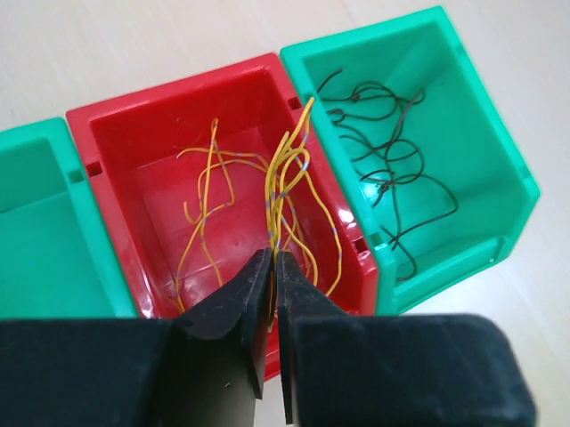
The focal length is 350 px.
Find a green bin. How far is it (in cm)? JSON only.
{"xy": [414, 53], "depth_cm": 24.3}
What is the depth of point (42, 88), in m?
0.256
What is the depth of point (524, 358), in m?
0.275
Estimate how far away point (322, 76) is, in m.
0.232
